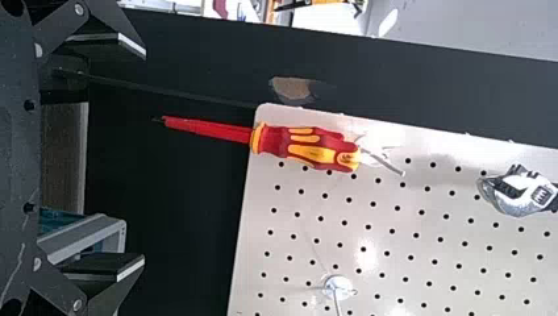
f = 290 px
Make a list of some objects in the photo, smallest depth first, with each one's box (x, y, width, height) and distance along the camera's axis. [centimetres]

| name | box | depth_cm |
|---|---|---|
| red and yellow screwdriver | [154, 116, 209, 56] | 25.2 |
| white perforated board | [229, 104, 329, 212] | 34.2 |
| white hook | [324, 275, 34, 41] | 35.5 |

